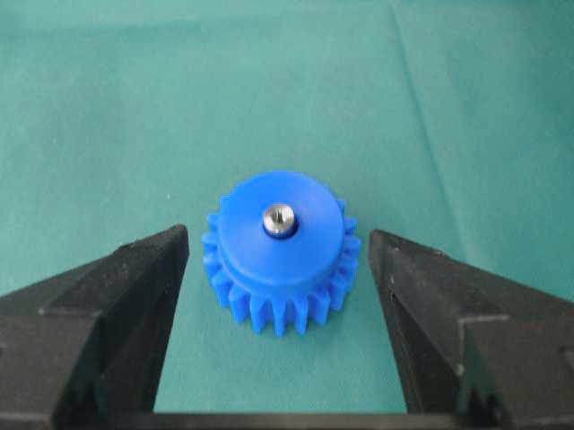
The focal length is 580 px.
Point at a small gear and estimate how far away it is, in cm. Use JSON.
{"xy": [282, 246], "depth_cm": 21.9}
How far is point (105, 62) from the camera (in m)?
0.317
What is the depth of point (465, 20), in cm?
33.0
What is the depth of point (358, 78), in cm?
31.1
